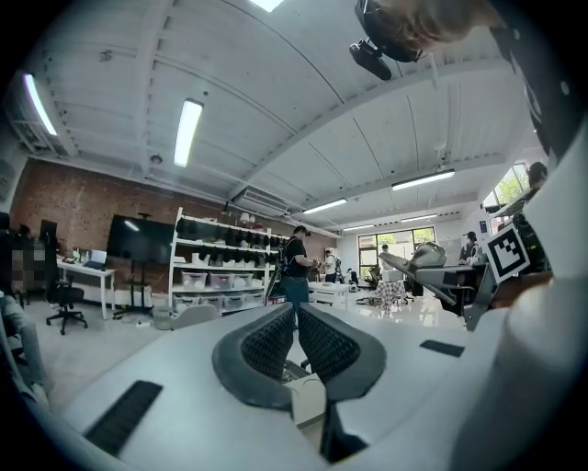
[request] i need the depth for the long ceiling lamps at (187, 132)
Measure in m. Tell me briefly.
[reply] The distance between the lens and the long ceiling lamps at (187, 132) is 1.11 m.
[request] I'm wondering how far pixel (375, 138) is from the long ceiling lamps at (187, 132). Measure in m. Tell me briefly.
[reply] Pixel (375, 138) lies at a distance from the long ceiling lamps at (187, 132) of about 2.44 m.
[request] What's the camera depth reading for pixel (375, 138) (m)? Tell me briefly.
[reply] From the viewpoint of this photo, pixel (375, 138) is 1.62 m away.
[request] What's the distance from my viewpoint to pixel (354, 130) (m)? Tell me briefly.
[reply] The z-distance from the camera to pixel (354, 130) is 1.54 m.
[request] What is the depth value of pixel (304, 204) (m)? Tell me briefly.
[reply] The camera sees pixel (304, 204) at a depth of 4.08 m.
